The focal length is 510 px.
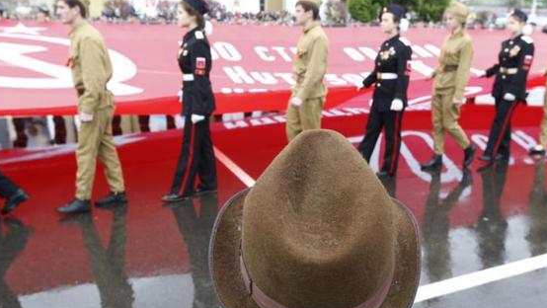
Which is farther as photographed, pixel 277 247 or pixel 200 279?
pixel 200 279

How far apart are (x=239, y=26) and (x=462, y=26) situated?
401 cm

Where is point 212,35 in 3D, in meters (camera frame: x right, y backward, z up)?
(-0.99, -8.47, 1.94)

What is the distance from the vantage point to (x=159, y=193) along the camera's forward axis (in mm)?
5543

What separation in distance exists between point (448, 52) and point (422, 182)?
166 cm

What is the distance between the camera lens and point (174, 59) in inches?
304

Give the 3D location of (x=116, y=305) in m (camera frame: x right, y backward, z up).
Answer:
(-1.03, -3.39, -0.99)

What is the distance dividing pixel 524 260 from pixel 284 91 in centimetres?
429

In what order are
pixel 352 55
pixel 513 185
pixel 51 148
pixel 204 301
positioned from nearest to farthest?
pixel 204 301 → pixel 513 185 → pixel 51 148 → pixel 352 55

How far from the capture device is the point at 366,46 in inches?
374

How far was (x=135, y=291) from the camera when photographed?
3.55 m

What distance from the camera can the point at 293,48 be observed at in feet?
29.2

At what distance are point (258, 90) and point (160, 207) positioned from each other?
2.78m

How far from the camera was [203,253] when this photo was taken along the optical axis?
418 cm

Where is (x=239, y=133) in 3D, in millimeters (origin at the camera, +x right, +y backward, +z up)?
(-524, -8005, 313)

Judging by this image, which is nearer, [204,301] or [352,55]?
[204,301]

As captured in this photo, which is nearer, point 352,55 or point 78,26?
point 78,26

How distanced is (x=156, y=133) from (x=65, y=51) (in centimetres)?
169

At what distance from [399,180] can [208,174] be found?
2.30 m

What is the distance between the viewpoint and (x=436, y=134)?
21.5 feet

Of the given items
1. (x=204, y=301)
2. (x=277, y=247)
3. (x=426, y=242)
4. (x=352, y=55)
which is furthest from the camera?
(x=352, y=55)

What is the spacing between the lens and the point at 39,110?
575 cm

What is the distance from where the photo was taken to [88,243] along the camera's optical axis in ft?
14.3
